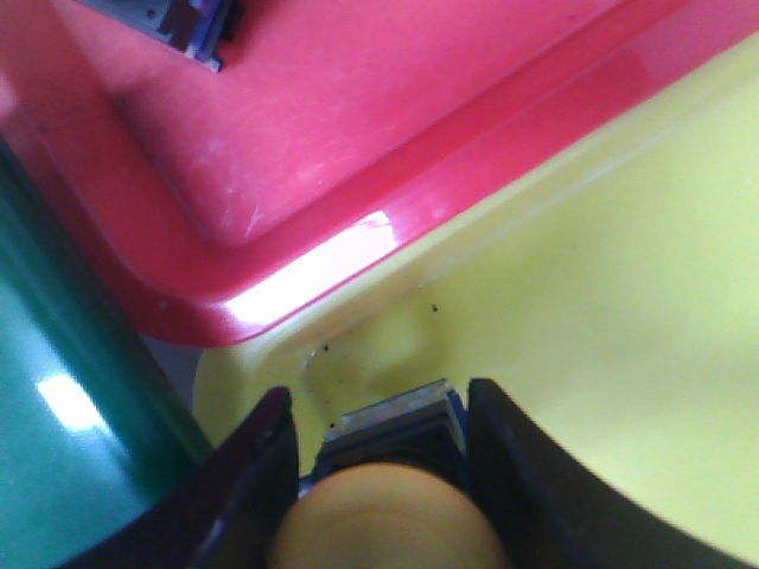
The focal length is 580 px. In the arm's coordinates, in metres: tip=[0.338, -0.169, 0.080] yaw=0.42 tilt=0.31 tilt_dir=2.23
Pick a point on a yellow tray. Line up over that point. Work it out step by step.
Yellow tray: at (597, 287)
Where the gripper would land: (391, 430)
Offset right in the picture ≈ 0.057 m
Offset up in the picture ≈ 0.022 m
Picture right, in the arm's axes = (cos(yaw), sin(yaw)) = (cos(0.42), sin(0.42)) = (0.913, 0.408)
Picture up, in the arm's axes = (-sin(yaw), cos(yaw)) = (-0.408, 0.913)
Move = offset right × picture right + offset up × picture up = 0.057 × (0.913, 0.408) + 0.022 × (-0.408, 0.913) = (0.043, 0.043) m
Goal = tip + move = (0.338, -0.169) + (0.043, 0.043) = (0.381, -0.126) m
Distance to move = √(0.043² + 0.043²) = 0.061 m
Lined up before the move (within 0.02 m)? 0.061 ≥ 0.02, so no
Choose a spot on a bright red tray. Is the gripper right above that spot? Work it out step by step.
Bright red tray: at (230, 195)
Where the gripper would land: (391, 430)
Offset right in the picture ≈ -0.050 m
Offset up in the picture ≈ 0.052 m
Picture right, in the arm's axes = (cos(yaw), sin(yaw)) = (cos(0.42), sin(0.42)) = (0.913, 0.408)
Picture up, in the arm's axes = (-sin(yaw), cos(yaw)) = (-0.408, 0.913)
Move = offset right × picture right + offset up × picture up = -0.050 × (0.913, 0.408) + 0.052 × (-0.408, 0.913) = (-0.067, 0.027) m
Goal = tip + move = (0.338, -0.169) + (-0.067, 0.027) = (0.271, -0.142) m
Distance to move = √((-0.067)² + 0.027²) = 0.072 m
Lined up (within 0.02 m)? 0.072 ≥ 0.02, so no
